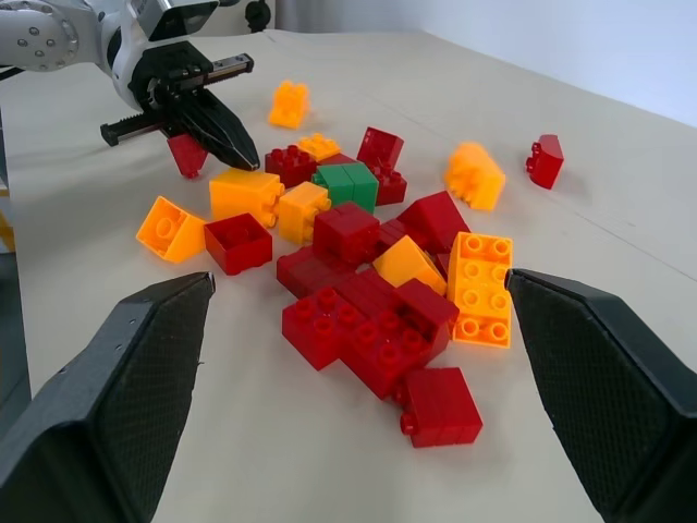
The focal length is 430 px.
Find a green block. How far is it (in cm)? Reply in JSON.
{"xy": [359, 173], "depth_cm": 31.8}
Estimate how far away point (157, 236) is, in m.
0.27
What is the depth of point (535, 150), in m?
0.41
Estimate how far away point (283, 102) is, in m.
0.45
